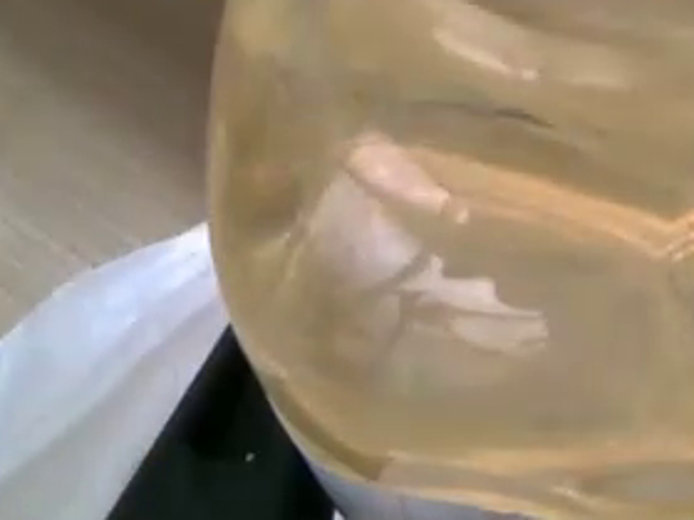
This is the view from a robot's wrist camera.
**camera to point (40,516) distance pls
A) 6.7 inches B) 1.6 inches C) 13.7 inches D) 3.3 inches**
C) 13.7 inches

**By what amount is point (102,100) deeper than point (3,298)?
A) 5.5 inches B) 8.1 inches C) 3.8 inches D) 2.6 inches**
D) 2.6 inches

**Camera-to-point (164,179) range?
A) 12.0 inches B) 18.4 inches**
B) 18.4 inches

